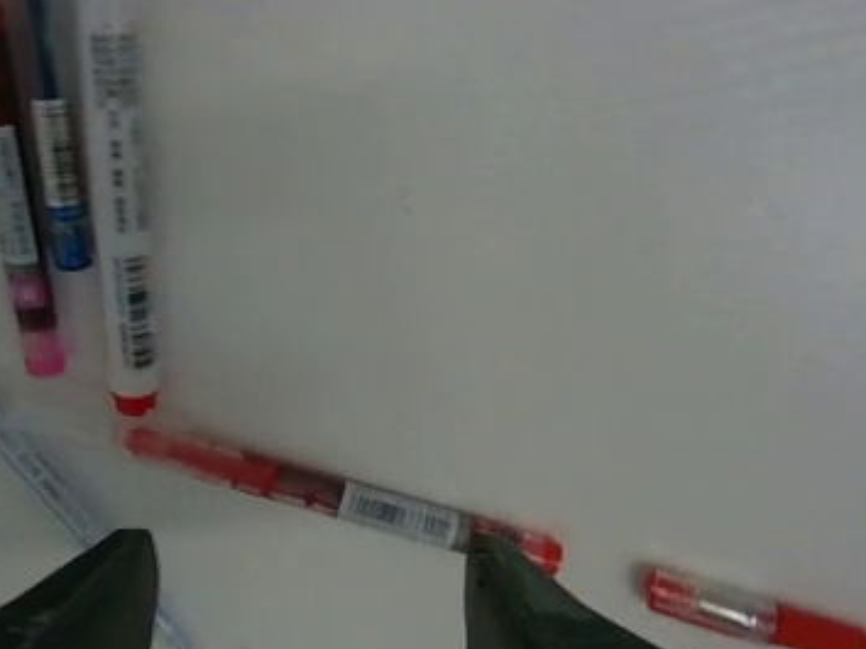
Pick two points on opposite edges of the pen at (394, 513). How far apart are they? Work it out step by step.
Physical size ≈ 11.5 cm
Endpoints: (121, 436), (561, 560)
Size in the image = √((561 - 121)² + (560 - 436)²) = 457 px
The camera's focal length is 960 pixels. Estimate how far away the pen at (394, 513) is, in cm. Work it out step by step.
Distance from the camera = focal length × physical size / size in the image = 960 × 11.5 / 457 = 24.2 cm
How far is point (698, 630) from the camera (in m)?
0.258
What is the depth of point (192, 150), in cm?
19.9
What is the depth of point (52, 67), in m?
0.188
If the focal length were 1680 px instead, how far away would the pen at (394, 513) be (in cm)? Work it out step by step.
Distance from the camera = focal length × physical size / size in the image = 1680 × 11.5 / 457 = 42.3 cm
